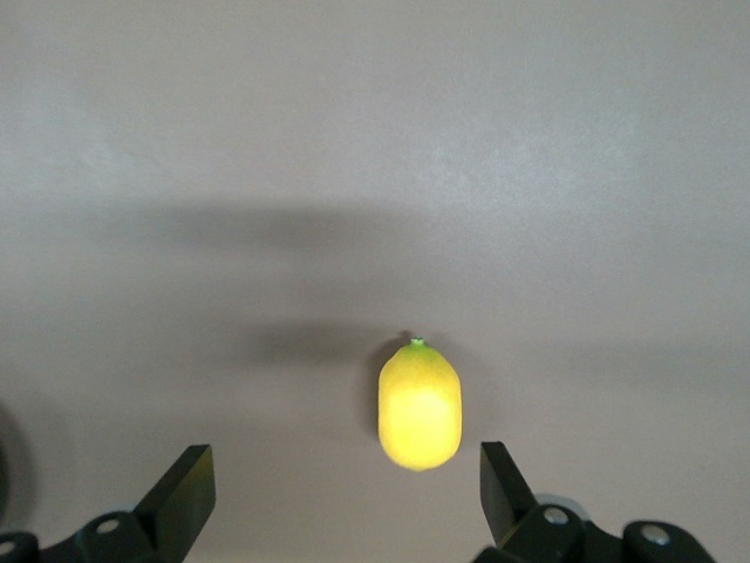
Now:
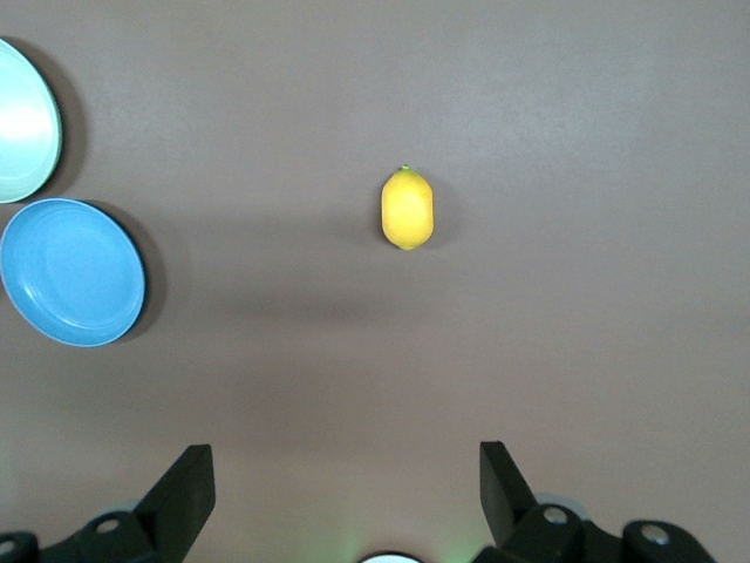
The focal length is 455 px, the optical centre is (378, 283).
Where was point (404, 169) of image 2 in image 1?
[416, 345]
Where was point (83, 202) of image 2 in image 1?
out of view
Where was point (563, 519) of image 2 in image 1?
on the gripper
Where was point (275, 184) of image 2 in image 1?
[209, 347]
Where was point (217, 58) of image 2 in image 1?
[117, 157]
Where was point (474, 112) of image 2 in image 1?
[519, 251]
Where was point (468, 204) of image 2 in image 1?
[506, 385]
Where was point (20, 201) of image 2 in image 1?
out of view
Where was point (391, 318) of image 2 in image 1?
[387, 541]
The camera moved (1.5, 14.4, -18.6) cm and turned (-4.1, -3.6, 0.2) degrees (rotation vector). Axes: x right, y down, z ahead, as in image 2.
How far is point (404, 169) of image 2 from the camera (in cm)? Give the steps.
Match in image 1: (416, 345)
Lens distortion: small
Corrected for the turn = (416, 345) rotated by (4.1, 3.6, -0.2) degrees = (445, 312)
Disparity in y = 312 - 169 = 143 px
Pixels from centre = 312 - 283 = 29 px
Depth = (focal length · move down - pixels from centre · move ahead) / disparity = (455 · 14.4 - 29 · (-18.6)) / 143 = (6552 - (-539.4)) / 143 = 7091.4 / 143 = 49.6 cm
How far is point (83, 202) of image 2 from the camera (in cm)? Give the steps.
Match in image 1: out of view, so can't triangulate
Depth by eye ≈ 58.1 cm
